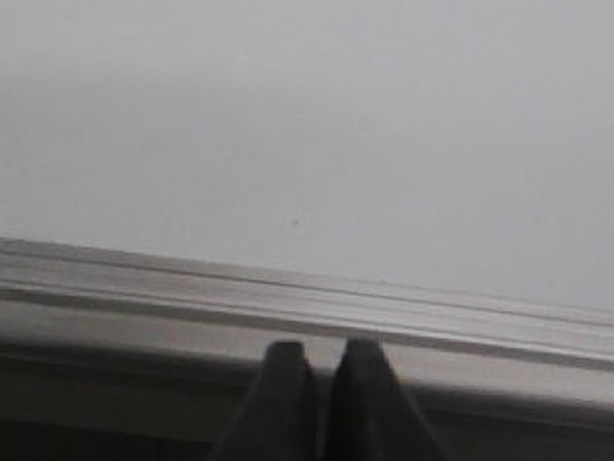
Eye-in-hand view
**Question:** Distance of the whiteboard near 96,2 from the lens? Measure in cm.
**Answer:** 19.7 centimeters

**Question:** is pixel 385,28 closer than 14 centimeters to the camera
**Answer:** nope

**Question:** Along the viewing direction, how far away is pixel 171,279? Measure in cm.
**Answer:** 19.2 centimeters

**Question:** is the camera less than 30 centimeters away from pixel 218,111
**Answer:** yep

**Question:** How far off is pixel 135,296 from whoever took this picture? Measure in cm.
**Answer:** 18.9 centimeters

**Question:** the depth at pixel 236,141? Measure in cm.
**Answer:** 19.5 centimeters

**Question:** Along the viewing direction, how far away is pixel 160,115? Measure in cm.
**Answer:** 19.6 centimeters

